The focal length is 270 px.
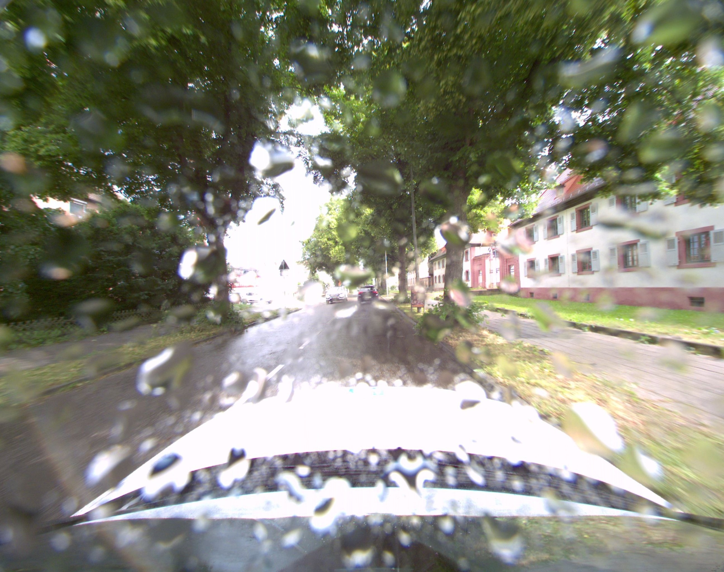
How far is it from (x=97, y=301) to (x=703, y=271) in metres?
26.7

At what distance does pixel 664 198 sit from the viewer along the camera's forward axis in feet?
25.1

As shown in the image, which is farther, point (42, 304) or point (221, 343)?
point (42, 304)

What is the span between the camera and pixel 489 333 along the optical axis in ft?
22.7

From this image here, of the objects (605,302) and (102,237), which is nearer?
(102,237)

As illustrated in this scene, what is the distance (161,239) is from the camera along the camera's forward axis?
16.1 meters

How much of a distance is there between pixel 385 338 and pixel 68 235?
14.5 meters

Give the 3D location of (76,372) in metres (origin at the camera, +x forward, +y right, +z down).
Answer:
(5.04, -5.41, 1.62)

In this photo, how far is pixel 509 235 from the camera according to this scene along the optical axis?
1554 inches

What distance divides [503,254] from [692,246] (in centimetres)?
1734

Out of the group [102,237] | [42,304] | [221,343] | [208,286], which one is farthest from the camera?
[208,286]

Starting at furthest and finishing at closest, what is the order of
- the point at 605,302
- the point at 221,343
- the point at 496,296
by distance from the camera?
the point at 496,296
the point at 605,302
the point at 221,343

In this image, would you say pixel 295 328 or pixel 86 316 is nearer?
pixel 295 328

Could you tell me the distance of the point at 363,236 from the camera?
40356 mm

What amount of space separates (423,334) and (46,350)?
33.8ft

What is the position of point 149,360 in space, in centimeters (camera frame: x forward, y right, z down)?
(638, -512, 177)

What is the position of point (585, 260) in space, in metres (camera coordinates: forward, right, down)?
(18.92, 15.22, -1.64)

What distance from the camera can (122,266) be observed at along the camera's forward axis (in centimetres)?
1259

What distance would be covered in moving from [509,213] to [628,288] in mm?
11161

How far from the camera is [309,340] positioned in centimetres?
783

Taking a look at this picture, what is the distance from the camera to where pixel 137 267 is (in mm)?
12859

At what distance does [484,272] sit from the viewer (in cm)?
3511

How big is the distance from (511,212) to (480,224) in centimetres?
352
